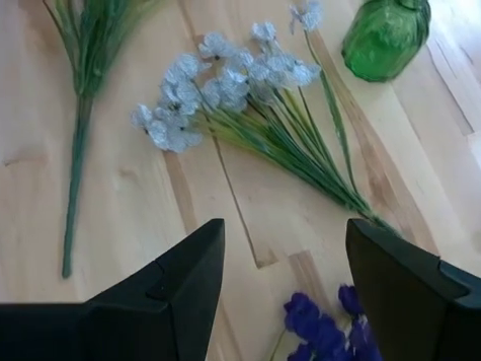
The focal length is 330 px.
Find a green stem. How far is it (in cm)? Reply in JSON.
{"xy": [85, 101], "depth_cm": 27.5}
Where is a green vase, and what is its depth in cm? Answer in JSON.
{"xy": [387, 35], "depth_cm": 26.7}
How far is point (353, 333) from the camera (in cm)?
22.1
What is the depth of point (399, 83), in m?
0.313
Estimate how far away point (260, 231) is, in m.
0.262
